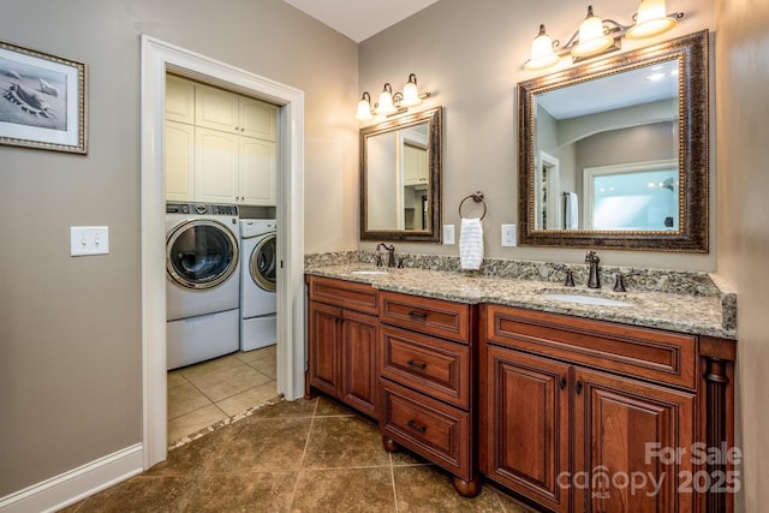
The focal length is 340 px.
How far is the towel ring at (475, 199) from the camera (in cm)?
197.9
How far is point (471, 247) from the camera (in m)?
1.897
